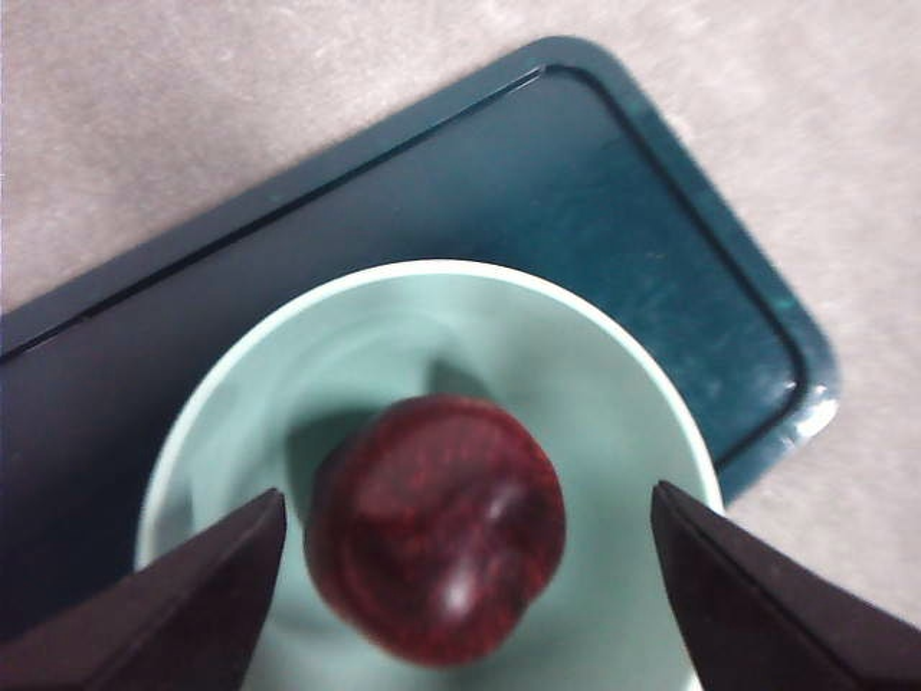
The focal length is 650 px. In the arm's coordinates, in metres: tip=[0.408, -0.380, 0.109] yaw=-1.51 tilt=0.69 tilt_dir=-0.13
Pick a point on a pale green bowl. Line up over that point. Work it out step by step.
Pale green bowl: at (605, 390)
Where the gripper would land: (465, 509)
Gap right in the picture ~ 0.038 m
Gap up in the picture ~ 0.031 m
Picture right, in the arm's axes = (cos(yaw), sin(yaw)) = (cos(-1.51), sin(-1.51)) = (0.061, -0.998)
Picture up, in the arm's axes = (-sin(yaw), cos(yaw)) = (0.998, 0.061)
Move = gap right * picture right + gap up * picture up = 0.038 * (0.061, -0.998) + 0.031 * (0.998, 0.061) = (0.033, -0.036) m
Goal = tip + move = (0.408, -0.380) + (0.033, -0.036) = (0.441, -0.416) m
Length of the move = sqrt(0.033**2 + (-0.036)**2) = 0.049 m
Lined up already (within 0.02 m)? 0.049 >= 0.02, so no
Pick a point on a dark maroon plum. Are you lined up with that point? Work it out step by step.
Dark maroon plum: at (433, 527)
Where the gripper would land: (465, 509)
Gap right in the picture ~ -0.006 m
Gap up in the picture ~ -0.004 m
Picture right, in the arm's axes = (cos(yaw), sin(yaw)) = (cos(-1.51), sin(-1.51)) = (0.061, -0.998)
Picture up, in the arm's axes = (-sin(yaw), cos(yaw)) = (0.998, 0.061)
Move = gap right * picture right + gap up * picture up = -0.006 * (0.061, -0.998) + (-0.004) * (0.998, 0.061) = (-0.004, 0.006) m
Goal = tip + move = (0.408, -0.380) + (-0.004, 0.006) = (0.404, -0.374) m
Length of the move = sqrt((-0.004)**2 + 0.006**2) = 0.007 m
Lined up (within 0.02 m)? 0.007 < 0.02, so yes
